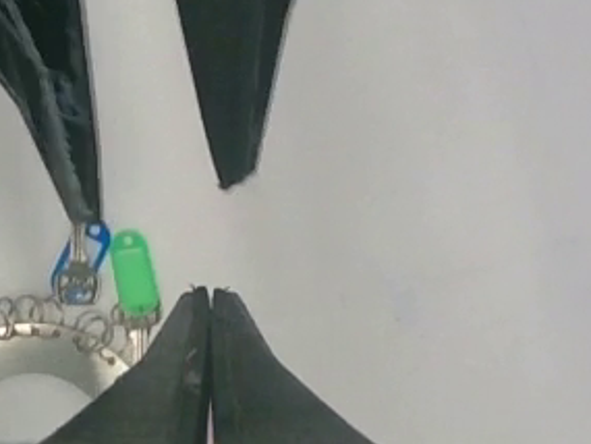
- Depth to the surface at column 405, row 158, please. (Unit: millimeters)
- Around 522 millimeters.
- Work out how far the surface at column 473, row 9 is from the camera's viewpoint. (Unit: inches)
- Around 21.9 inches.
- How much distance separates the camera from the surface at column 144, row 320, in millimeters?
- Around 452 millimeters.
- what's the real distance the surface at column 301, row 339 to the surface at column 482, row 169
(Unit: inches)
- Around 6.6 inches.
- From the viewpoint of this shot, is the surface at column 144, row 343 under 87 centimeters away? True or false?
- True.
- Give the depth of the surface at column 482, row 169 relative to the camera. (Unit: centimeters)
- Around 54.0 centimeters.
